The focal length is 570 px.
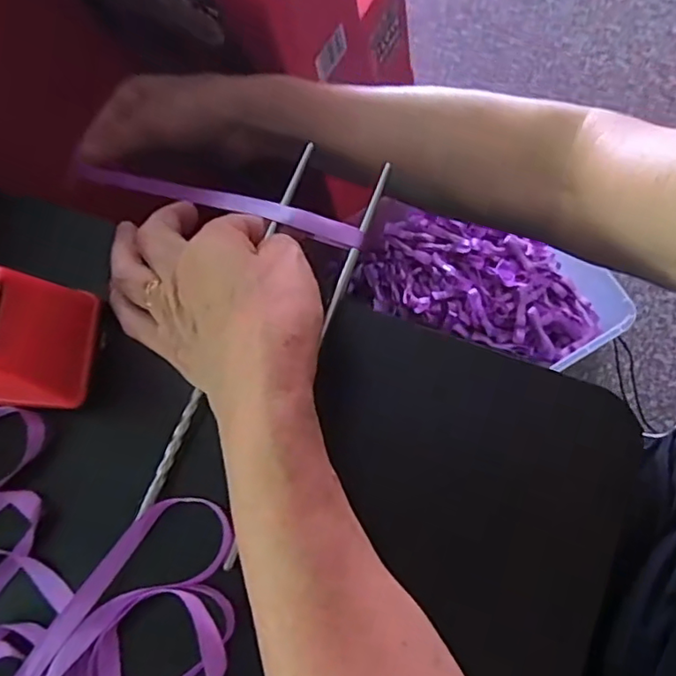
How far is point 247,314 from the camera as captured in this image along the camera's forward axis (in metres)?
0.236

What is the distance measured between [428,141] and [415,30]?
1.110 m

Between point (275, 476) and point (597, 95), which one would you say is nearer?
point (275, 476)

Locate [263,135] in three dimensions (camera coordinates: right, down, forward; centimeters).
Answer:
(-4.8, -13.6, 40.7)

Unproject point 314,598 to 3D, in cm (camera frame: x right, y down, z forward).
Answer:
(-0.8, 9.4, 19.9)

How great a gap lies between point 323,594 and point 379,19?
1.878 ft

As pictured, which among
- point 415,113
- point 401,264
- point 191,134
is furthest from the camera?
point 401,264

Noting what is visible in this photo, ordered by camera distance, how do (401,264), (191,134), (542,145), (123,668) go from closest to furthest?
1. (123,668)
2. (542,145)
3. (191,134)
4. (401,264)

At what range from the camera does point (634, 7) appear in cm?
122.4

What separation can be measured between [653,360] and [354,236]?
0.890 metres

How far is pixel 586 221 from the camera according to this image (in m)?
0.315

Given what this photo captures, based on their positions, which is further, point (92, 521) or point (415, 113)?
point (415, 113)

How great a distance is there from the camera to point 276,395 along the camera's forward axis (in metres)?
0.223

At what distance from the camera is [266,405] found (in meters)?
0.220

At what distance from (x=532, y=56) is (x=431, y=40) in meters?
0.224

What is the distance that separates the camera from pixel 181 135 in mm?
409

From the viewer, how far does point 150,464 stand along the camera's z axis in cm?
33.9

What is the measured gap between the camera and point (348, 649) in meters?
0.195

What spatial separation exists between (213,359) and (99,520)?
132 millimetres

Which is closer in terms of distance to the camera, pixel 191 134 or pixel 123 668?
pixel 123 668

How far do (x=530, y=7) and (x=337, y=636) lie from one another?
143.8cm

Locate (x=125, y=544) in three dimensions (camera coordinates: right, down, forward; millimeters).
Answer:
(-98, 98, 275)

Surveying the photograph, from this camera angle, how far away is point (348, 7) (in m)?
0.509
